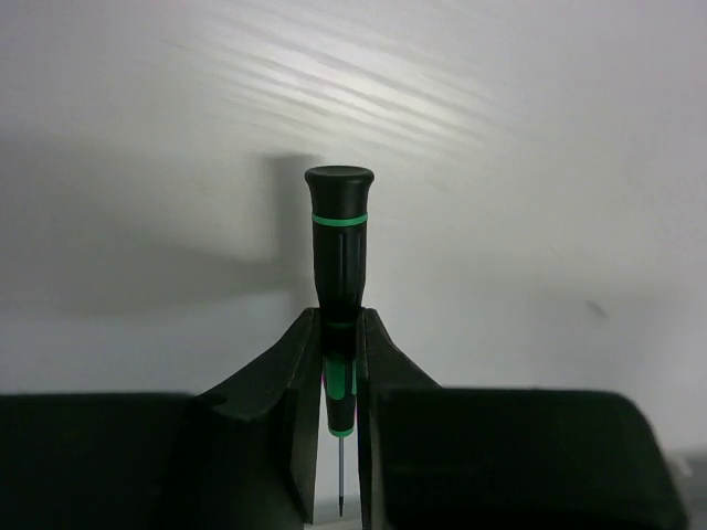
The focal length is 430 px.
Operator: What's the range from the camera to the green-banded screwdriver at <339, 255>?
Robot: About 124 millimeters.
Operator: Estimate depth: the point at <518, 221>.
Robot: It's roughly 196 millimeters from the lens.
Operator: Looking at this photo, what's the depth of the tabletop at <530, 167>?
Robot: Approximately 187 millimeters.
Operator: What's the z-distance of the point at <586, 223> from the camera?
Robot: Its depth is about 213 millimeters.
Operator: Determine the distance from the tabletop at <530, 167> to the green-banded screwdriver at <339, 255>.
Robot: Close to 111 millimeters.
